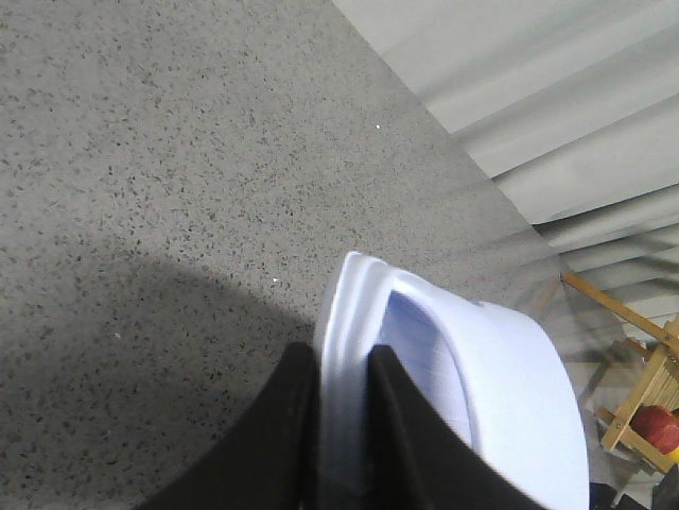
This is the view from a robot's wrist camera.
the surface at (329, 264) compared to the surface at (641, 205), nearer	the surface at (329, 264)
farther from lens, the surface at (232, 390) or the surface at (643, 82)	the surface at (643, 82)
the surface at (97, 112) camera range	0.26 m
the surface at (616, 206) distance to camera	0.92 m
